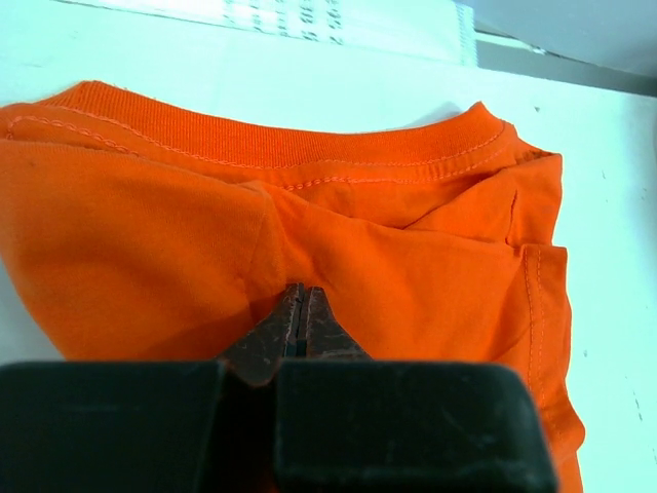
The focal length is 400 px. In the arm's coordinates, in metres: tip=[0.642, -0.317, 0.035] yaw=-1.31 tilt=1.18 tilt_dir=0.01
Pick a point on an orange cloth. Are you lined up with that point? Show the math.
Orange cloth: pixel (160, 223)
Where the gripper would land, going straight down: (306, 295)
Offset right in the picture ≈ -0.054 m
Offset up in the picture ≈ 0.019 m
Picture right, in the arm's axes = (cos(yaw), sin(yaw)) = (cos(-1.31), sin(-1.31)) = (0.258, -0.966)
Picture up, in the arm's axes = (-sin(yaw), cos(yaw)) = (0.966, 0.258)
Move = offset right × picture right + offset up × picture up = -0.054 × (0.258, -0.966) + 0.019 × (0.966, 0.258) = (0.004, 0.057) m
Goal = tip + move = (0.642, -0.317) + (0.004, 0.057) = (0.646, -0.260) m
Distance to move = √(0.004² + 0.057²) = 0.057 m
Lined up (within 0.02 m)? 0.057 ≥ 0.02, so no
